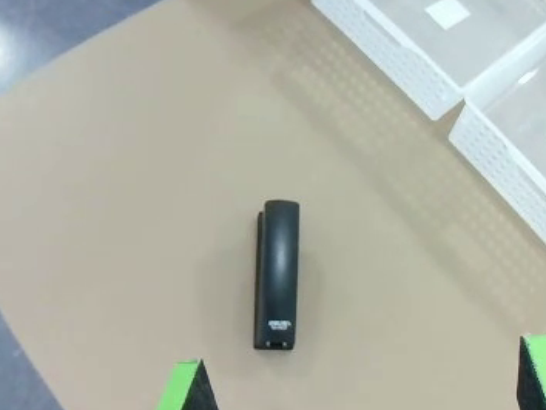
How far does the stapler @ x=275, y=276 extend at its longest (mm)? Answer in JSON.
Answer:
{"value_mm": 115}
